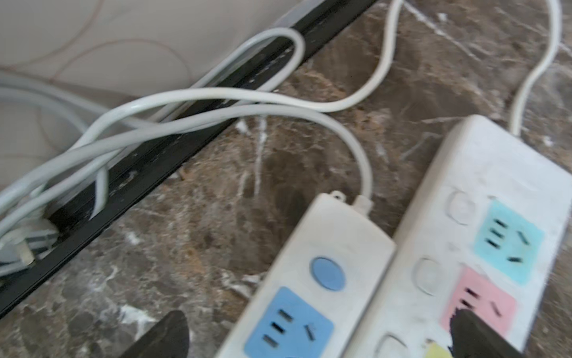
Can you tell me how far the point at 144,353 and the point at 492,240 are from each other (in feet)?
0.575

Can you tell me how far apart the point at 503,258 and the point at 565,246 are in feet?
0.240

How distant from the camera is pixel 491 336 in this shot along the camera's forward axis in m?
0.071

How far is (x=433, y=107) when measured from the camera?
19.1 cm

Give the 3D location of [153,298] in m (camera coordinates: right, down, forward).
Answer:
(-0.076, 0.065, 0.168)

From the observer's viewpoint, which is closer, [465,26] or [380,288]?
[380,288]

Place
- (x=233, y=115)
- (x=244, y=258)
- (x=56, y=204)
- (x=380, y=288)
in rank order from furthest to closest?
(x=56, y=204)
(x=233, y=115)
(x=244, y=258)
(x=380, y=288)

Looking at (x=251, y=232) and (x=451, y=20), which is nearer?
(x=251, y=232)

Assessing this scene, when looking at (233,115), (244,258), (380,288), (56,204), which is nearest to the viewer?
(380,288)

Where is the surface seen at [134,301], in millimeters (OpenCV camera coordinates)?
(-86, 66, 168)

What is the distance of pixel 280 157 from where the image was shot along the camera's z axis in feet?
0.609

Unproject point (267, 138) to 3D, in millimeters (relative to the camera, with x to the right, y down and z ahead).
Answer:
(-12, -26, 189)

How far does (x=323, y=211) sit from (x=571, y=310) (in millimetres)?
180

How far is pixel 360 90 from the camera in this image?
0.182m

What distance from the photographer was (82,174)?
18.8 centimetres

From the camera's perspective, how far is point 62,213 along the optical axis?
227mm

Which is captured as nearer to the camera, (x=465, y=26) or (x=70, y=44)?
(x=70, y=44)

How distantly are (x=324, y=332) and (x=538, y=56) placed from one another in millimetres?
266

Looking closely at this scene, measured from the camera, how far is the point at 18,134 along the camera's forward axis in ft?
0.568

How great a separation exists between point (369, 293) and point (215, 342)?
0.094 metres

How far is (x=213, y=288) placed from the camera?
0.168 m

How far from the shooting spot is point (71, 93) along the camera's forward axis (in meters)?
0.173

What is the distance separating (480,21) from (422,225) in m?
0.185
